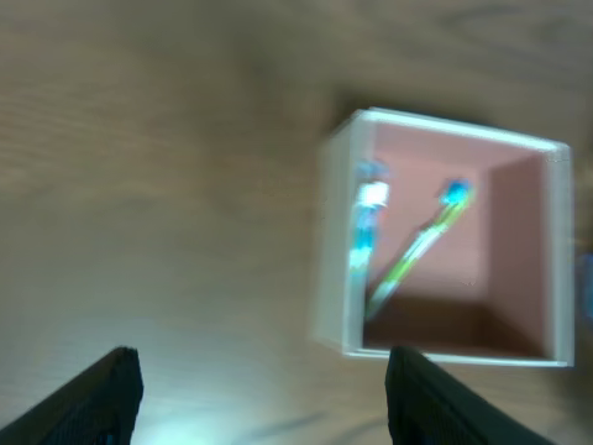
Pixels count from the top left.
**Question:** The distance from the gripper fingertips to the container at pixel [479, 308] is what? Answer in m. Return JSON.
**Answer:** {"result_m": 0.405}

